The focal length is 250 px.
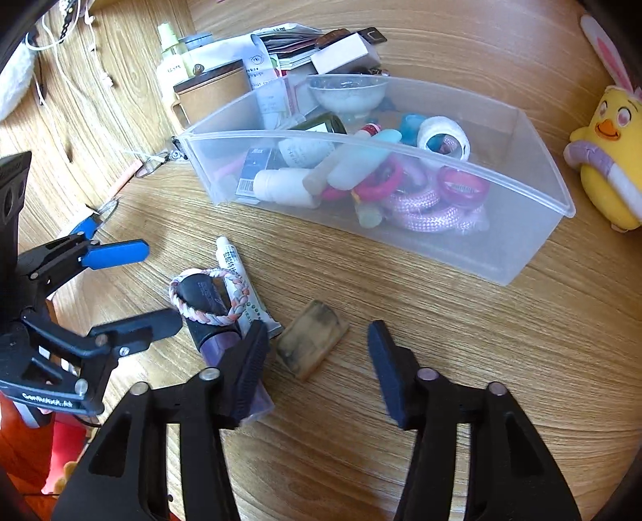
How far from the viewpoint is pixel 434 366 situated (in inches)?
4.28

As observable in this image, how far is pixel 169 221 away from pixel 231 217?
78 mm

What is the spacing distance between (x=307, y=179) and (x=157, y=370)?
6.16 inches

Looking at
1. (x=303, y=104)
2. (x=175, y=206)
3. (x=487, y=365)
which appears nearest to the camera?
(x=487, y=365)

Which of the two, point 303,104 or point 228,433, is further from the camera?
point 303,104

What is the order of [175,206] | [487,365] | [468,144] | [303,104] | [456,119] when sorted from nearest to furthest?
[487,365], [468,144], [456,119], [175,206], [303,104]

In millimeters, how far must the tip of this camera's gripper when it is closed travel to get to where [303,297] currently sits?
25

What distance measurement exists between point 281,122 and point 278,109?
0.02 metres

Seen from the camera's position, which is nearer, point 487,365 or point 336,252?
point 487,365

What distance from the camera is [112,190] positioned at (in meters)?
0.30

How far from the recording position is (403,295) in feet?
0.45

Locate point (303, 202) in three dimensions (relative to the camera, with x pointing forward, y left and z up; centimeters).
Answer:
(16.3, 0.8, 4.3)

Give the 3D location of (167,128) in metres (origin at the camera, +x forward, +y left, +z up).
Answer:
(0.352, 0.279, 0.259)

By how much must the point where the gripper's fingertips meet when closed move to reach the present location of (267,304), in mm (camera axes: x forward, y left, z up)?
(17, 30, 13)

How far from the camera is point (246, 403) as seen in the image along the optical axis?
0.07 m

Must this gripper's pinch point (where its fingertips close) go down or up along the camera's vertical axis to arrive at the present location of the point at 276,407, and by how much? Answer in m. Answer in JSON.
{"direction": "down", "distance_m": 0.035}

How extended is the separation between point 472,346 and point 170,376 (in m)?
0.18

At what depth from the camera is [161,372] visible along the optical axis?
12.6 centimetres

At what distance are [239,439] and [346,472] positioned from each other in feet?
0.18

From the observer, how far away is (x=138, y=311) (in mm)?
158

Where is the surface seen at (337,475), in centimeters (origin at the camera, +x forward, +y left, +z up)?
(8.5, -1.0, -9.8)

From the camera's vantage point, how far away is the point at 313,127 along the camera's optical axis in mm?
166

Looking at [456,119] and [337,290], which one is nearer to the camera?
[337,290]

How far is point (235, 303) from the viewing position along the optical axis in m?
0.13

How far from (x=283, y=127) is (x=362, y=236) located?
178 millimetres

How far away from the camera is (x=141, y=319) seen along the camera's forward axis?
10.0 centimetres

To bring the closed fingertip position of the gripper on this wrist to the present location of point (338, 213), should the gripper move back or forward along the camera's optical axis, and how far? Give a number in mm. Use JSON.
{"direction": "forward", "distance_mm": 26}
